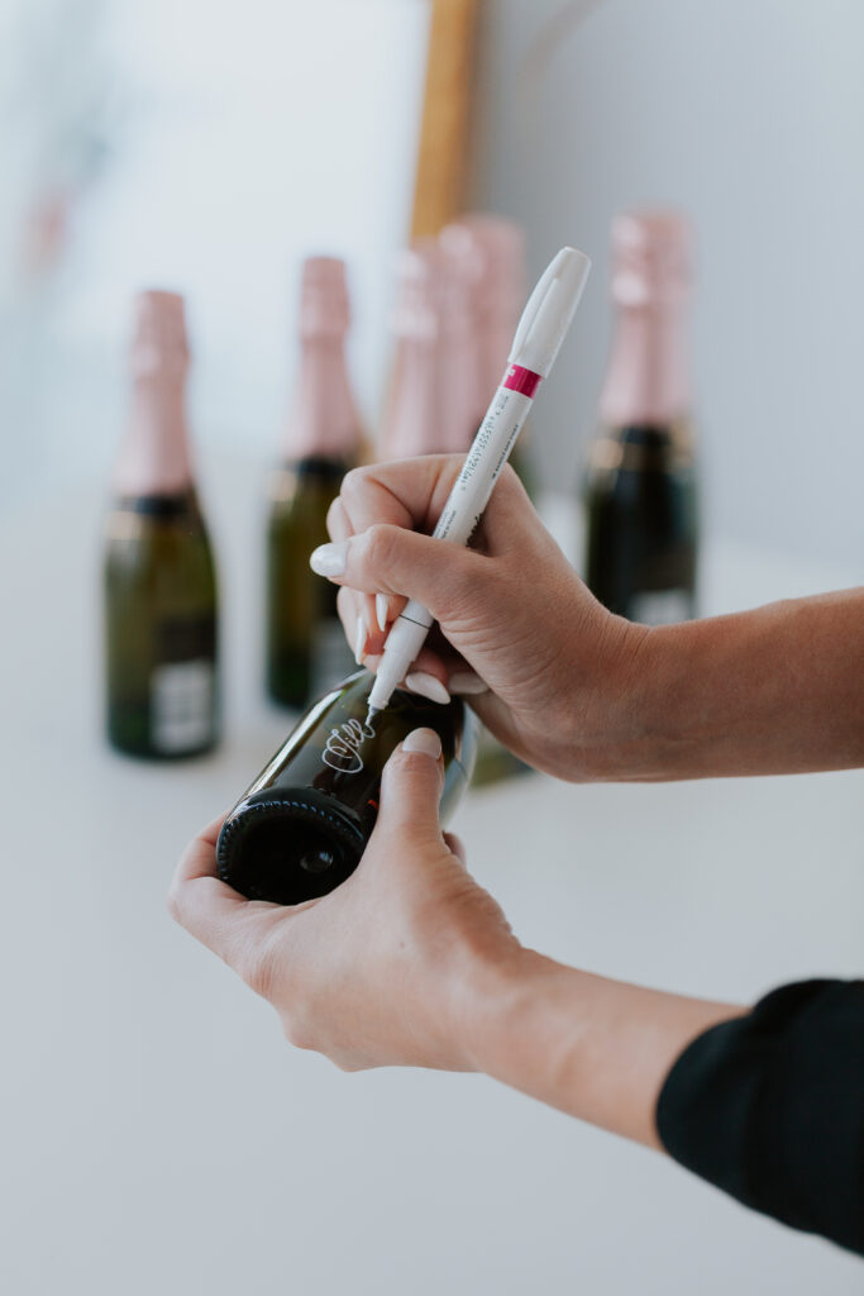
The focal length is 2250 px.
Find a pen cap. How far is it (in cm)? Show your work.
Position in the image: (549, 311)
Edge pixels: (525, 368), (576, 249)
Apparent size = sqrt((576 - 525)^2 + (368 - 249)^2) = 129 px
Physical size ≈ 3.5 cm
Distance from the camera = focal length * physical size / apparent size = 2250 * 3.5 / 129 = 61.0 cm
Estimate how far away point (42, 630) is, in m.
1.088
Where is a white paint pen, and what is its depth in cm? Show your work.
Position in the image: (491, 446)
Edge pixels: (367, 722), (577, 252)
Apparent size = sqrt((577 - 367)^2 + (722 - 252)^2) = 515 px
Physical size ≈ 14.3 cm
Distance from the camera = focal length * physical size / apparent size = 2250 * 14.3 / 515 = 62.5 cm
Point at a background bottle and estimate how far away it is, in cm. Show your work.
Position in the image: (158, 560)
Edge pixels: (154, 291), (162, 754)
Apparent size = sqrt((162 - 154)^2 + (754 - 291)^2) = 463 px
Physical size ≈ 18.7 cm
Distance from the camera = focal length * physical size / apparent size = 2250 * 18.7 / 463 = 90.9 cm
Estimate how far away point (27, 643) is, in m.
1.068
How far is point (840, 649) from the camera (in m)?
0.676
